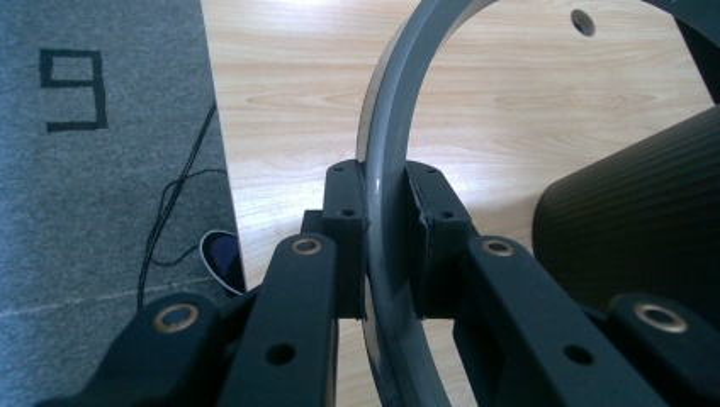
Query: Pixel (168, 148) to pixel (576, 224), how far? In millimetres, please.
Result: The distance is about 894 millimetres.
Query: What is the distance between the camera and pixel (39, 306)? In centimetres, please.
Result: Estimated at 74.0 centimetres.
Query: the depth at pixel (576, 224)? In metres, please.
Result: It's 0.362 metres away.
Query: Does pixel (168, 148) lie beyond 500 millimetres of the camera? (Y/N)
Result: Y
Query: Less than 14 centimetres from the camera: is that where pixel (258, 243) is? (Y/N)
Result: N
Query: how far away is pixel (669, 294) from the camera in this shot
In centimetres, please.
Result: 28.4 centimetres.
